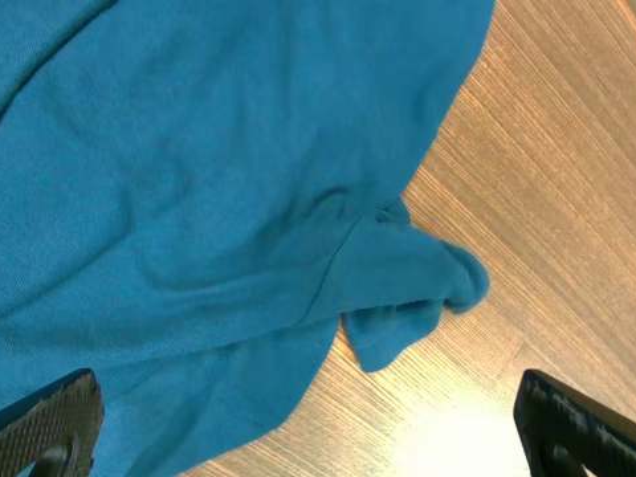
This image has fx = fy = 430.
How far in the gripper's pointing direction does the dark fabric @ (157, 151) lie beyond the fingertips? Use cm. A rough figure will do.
14 cm

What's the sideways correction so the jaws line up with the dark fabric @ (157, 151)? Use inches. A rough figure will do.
left: 3 in

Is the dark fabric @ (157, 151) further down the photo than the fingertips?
no

